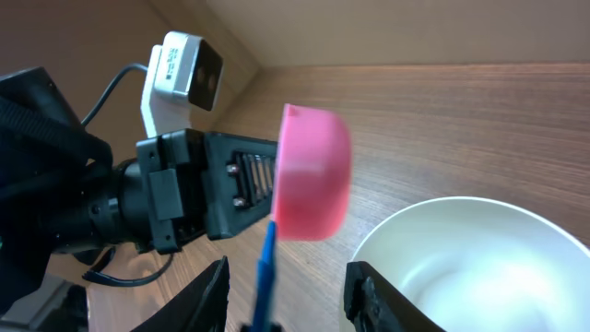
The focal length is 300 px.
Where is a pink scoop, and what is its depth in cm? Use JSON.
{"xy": [314, 165], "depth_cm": 13.3}
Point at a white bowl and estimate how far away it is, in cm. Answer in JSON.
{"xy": [484, 264], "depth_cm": 24.7}
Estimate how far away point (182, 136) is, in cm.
16.7
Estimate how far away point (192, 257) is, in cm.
58.2
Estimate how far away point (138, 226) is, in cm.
18.9
